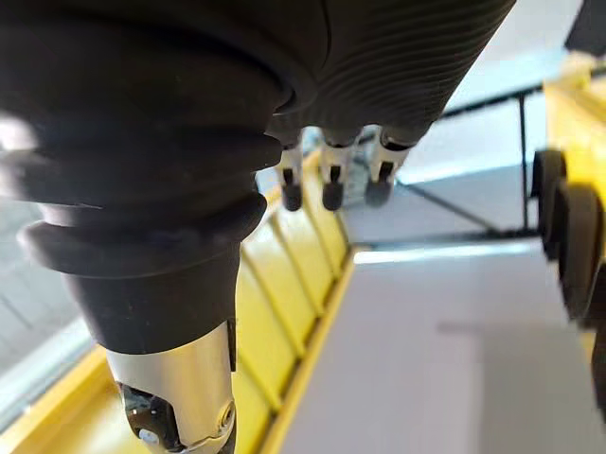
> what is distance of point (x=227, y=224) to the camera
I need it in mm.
Roughly 65 mm.
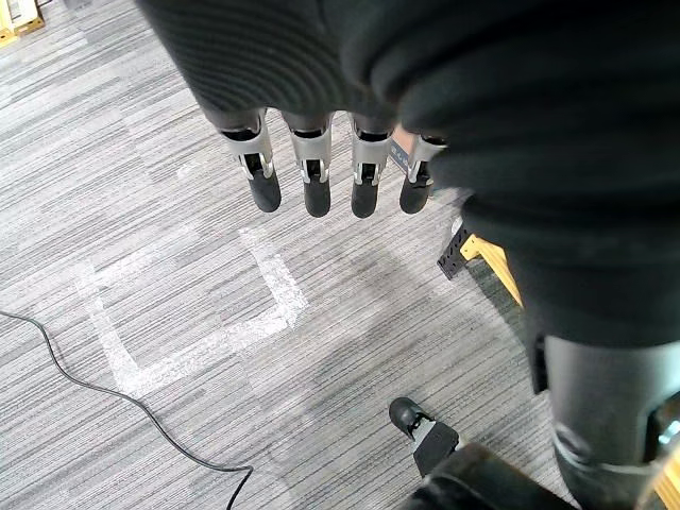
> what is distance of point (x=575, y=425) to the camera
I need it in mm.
Roughly 101 mm.
